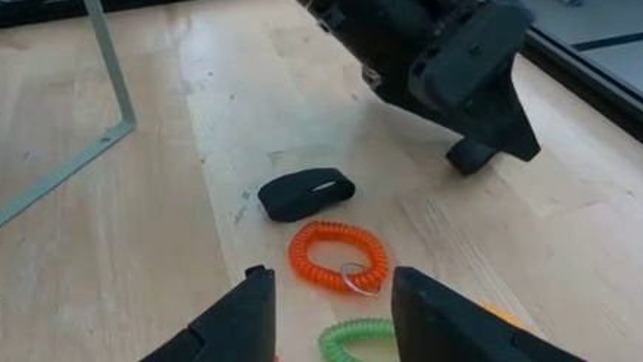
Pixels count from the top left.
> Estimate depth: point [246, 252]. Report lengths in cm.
27.1
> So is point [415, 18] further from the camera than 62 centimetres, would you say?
nope
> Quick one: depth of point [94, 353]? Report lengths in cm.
22.0
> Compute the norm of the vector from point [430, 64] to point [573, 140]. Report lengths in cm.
19.0
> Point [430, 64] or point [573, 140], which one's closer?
point [430, 64]
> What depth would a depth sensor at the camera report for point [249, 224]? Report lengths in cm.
28.8
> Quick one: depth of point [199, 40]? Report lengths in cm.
47.5
